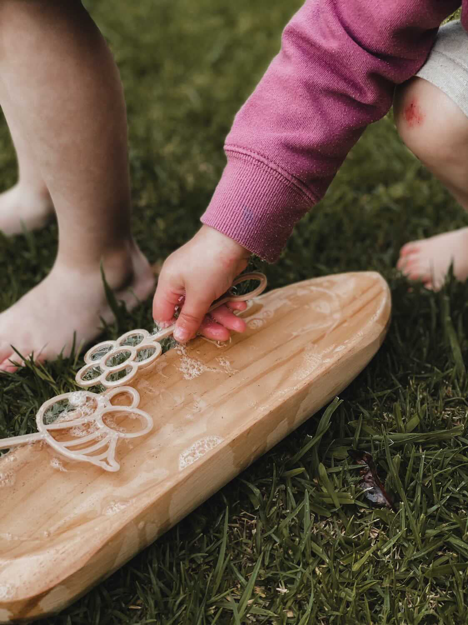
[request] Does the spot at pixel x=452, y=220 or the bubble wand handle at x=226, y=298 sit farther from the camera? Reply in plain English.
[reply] I'd go with the spot at pixel x=452, y=220.
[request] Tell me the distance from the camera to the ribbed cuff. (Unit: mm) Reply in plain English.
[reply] Roughly 712 mm from the viewpoint.
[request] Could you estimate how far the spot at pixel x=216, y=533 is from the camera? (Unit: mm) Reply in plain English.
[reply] That's 702 mm.
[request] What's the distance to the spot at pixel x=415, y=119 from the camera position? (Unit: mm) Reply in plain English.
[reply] Depth: 758 mm.
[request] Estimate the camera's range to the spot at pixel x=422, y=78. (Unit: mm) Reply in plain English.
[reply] Estimated at 743 mm.
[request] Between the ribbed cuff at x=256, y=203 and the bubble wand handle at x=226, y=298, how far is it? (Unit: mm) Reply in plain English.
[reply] 96 mm or so.
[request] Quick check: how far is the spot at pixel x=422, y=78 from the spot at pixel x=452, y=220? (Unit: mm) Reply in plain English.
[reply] That's roughly 320 mm.
